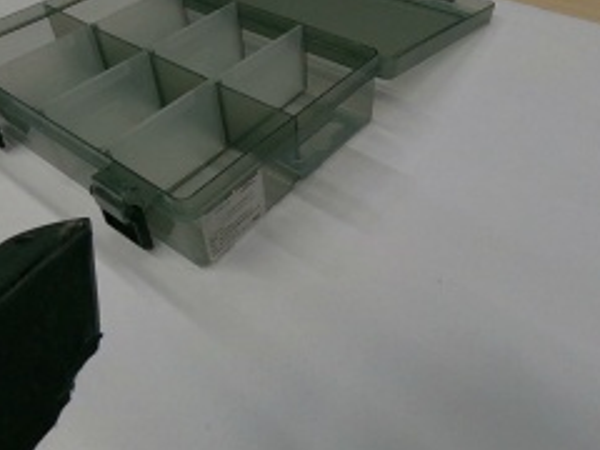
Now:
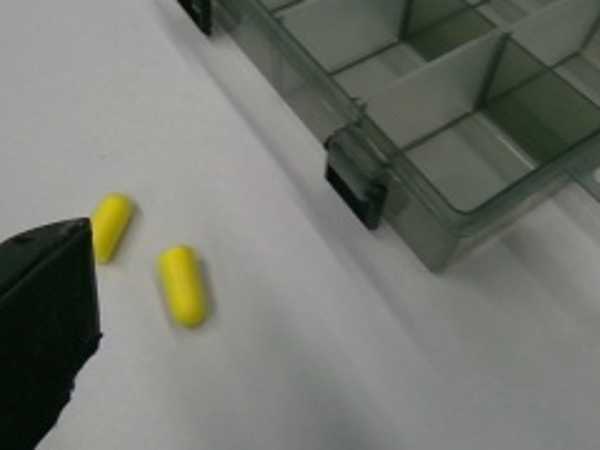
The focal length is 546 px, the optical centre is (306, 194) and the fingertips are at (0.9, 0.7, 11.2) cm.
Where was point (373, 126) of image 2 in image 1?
[121, 166]
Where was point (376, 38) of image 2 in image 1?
[139, 115]
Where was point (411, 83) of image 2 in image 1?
[149, 128]
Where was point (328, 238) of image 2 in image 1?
[116, 267]
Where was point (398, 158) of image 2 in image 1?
[141, 183]
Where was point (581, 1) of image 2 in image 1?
[277, 51]
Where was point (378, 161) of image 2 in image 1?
[126, 188]
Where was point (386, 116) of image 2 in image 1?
[131, 157]
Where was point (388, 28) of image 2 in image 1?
[149, 106]
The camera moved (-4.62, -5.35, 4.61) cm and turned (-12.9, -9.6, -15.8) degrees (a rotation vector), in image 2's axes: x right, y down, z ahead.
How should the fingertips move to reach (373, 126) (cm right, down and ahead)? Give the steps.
In image 1: (121, 166)
Lens distortion: small
Without the rotation = (121, 166) rotated by (12.9, 9.6, 15.8) degrees = (243, 6)
Parallax in x = 243 - 373 = -130 px
Pixels from centre = 243 - 306 = -63 px
Depth = (focal length * move right - pixels from centre * move ahead) / parallax = (546 * (-4.62) - (-63) * 4.61) / (-130) = (-2522.52 - (-290.43)) / (-130) = -2232.09 / (-130) = 17.2 cm
Right of the camera = (x - centre x) * depth / focal length = (373 - 306) * 17.2 / 546 = 2.1 cm
Down from the camera = (y - centre y) * depth / focal length = (126 - 194) * 17.2 / 546 = -2.1 cm
Offset = (right, down, depth) - fingertips = (2.1, -2.1, 17.2) - (0.9, 0.7, 11.2) = (1.2, -2.8, 6.0) cm
Between the fingers? no
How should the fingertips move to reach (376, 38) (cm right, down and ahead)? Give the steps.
In image 1: (139, 115)
Lens distortion: small
Without the rotation = (139, 115) rotated by (12.9, 9.6, 15.8) degrees = (272, -43)
Parallax in x = 272 - 376 = -104 px
Pixels from centre = 272 - 306 = -34 px
Depth = (focal length * move right - pixels from centre * move ahead) / parallax = (546 * (-4.62) - (-34) * 4.61) / (-104) = (-2522.52 - (-156.74)) / (-104) = -2365.78 / (-104) = 22.7 cm
Right of the camera = (x - centre x) * depth / focal length = (376 - 306) * 22.7 / 546 = 2.9 cm
Down from the camera = (y - centre y) * depth / focal length = (38 - 194) * 22.7 / 546 = -6.5 cm
Offset = (right, down, depth) - fingertips = (2.9, -6.5, 22.7) - (0.9, 0.7, 11.2) = (2.0, -7.2, 11.5) cm
Between the fingers? no
